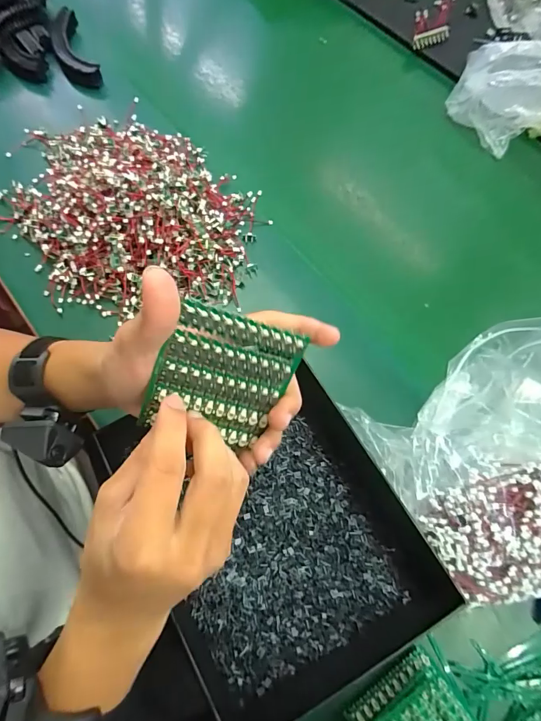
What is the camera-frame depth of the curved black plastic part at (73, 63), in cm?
56.2
